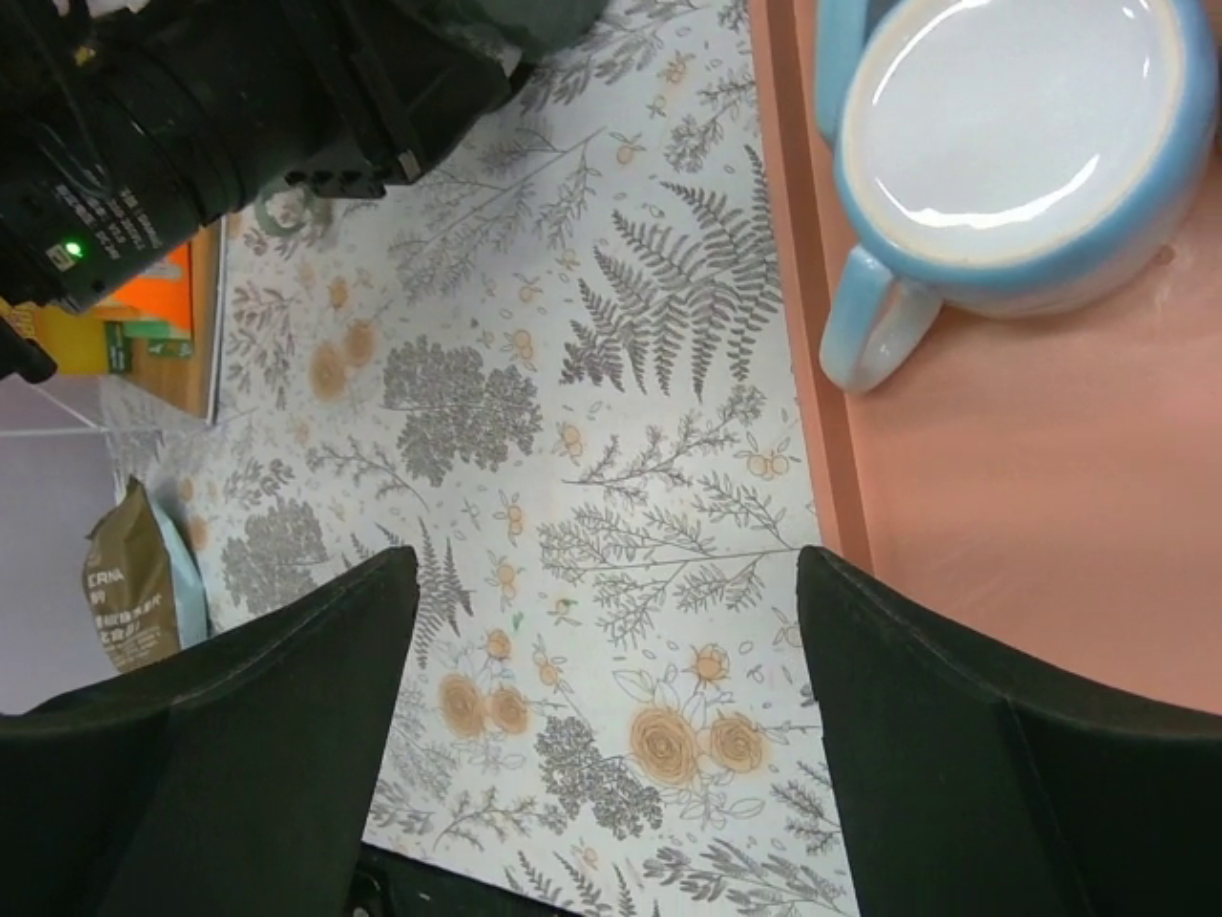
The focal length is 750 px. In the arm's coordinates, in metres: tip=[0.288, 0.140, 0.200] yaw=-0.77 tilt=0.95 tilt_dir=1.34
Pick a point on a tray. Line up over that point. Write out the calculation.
Tray: pixel (1070, 516)
Where the gripper would land: (873, 481)
Offset right in the picture: about 0.065 m
Offset up in the picture: about -0.008 m
Picture right, in the arm's axes = (cos(yaw), sin(yaw)) = (cos(-0.77), sin(-0.77)) = (0.718, -0.696)
Picture up, in the arm's axes = (-sin(yaw), cos(yaw)) = (0.696, 0.718)
Move = offset right * picture right + offset up * picture up = 0.065 * (0.718, -0.696) + (-0.008) * (0.696, 0.718) = (0.041, -0.051) m
Goal = tip + move = (0.288, 0.140) + (0.041, -0.051) = (0.329, 0.089) m
Length of the move = sqrt(0.041^2 + (-0.051)^2) = 0.065 m
Lined up before moving (within 0.02 m)? 0.065 >= 0.02, so no
